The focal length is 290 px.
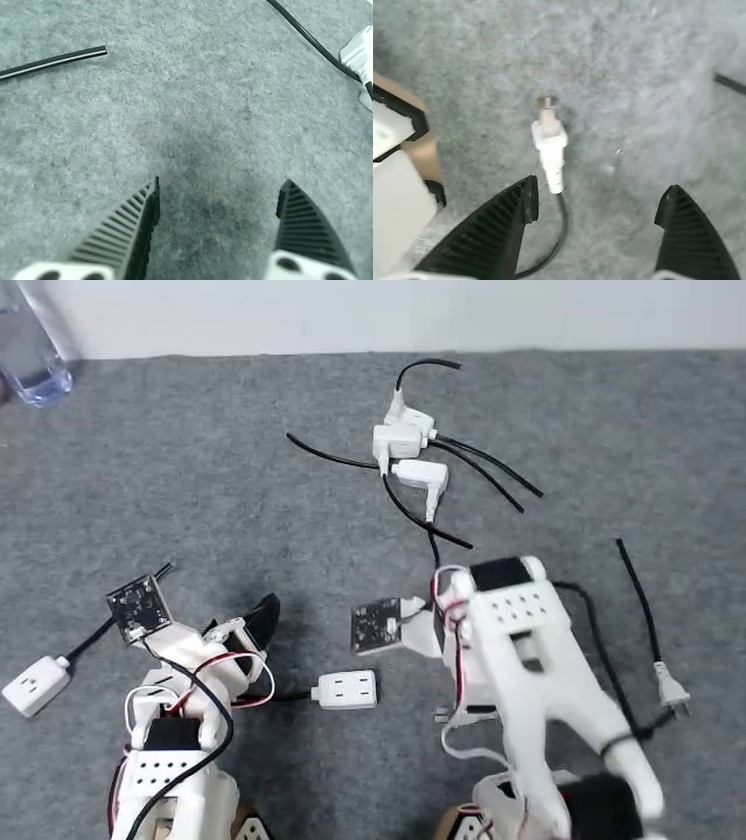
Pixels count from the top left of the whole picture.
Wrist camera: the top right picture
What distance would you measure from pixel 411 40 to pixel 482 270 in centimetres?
12.0

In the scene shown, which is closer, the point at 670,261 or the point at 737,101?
the point at 670,261

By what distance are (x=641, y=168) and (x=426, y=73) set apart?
0.410ft

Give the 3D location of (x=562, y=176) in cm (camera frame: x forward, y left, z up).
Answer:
(17.0, -0.2, -2.1)

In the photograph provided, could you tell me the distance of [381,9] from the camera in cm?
14.3

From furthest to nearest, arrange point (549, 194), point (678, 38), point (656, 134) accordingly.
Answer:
point (549, 194)
point (656, 134)
point (678, 38)

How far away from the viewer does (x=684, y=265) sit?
0.082 m

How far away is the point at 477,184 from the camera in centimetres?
18.6

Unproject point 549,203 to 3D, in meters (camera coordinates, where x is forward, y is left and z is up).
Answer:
(0.182, 0.006, -0.040)

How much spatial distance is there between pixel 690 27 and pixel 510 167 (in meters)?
0.117

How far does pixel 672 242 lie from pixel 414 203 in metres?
0.140

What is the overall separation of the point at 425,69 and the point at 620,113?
0.104 metres

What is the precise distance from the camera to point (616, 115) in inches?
5.68

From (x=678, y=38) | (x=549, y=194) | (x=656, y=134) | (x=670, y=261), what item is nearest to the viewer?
(x=670, y=261)

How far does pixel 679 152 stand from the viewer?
0.147 m

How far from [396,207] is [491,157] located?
55 millimetres

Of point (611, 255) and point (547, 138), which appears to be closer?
point (547, 138)

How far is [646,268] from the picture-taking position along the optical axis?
0.191 meters

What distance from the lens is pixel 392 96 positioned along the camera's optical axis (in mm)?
167

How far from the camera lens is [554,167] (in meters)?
0.159

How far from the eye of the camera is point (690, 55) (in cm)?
12.4

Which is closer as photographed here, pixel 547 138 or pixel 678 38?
pixel 678 38

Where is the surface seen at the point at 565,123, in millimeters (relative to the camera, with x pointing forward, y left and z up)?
(152, -3, 8)
